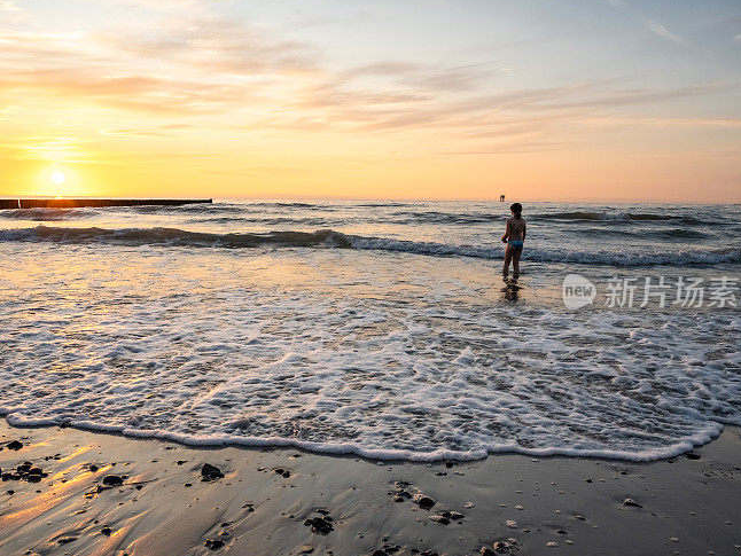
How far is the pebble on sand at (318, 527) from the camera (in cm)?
302.0
